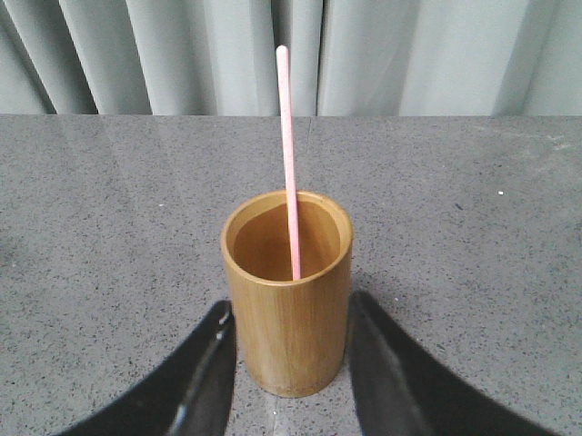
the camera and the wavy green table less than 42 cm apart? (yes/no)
No wavy green table in view, so I can't say.

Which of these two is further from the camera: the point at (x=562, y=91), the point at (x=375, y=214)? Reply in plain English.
Of the point at (x=562, y=91) and the point at (x=375, y=214), the one sitting further away is the point at (x=562, y=91).

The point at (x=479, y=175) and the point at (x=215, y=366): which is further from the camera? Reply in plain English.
Of the point at (x=479, y=175) and the point at (x=215, y=366), the one with the larger depth is the point at (x=479, y=175).

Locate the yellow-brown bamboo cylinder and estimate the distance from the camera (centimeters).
(x=287, y=308), 25.0 cm

